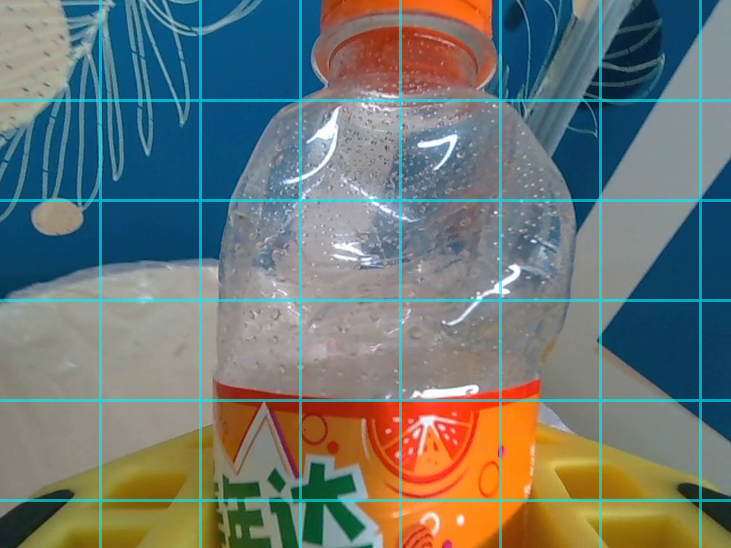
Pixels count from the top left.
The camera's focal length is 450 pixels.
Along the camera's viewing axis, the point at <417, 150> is 8 centimetres out.
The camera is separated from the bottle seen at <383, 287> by 7 centimetres.
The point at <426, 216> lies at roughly 7 centimetres from the camera.
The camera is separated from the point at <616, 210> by 64 centimetres.
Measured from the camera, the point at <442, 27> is 8 centimetres away.
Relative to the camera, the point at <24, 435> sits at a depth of 19 centimetres.
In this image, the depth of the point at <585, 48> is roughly 62 centimetres.
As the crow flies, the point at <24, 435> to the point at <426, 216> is 20 centimetres.
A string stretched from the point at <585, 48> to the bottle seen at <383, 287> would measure 71 centimetres.
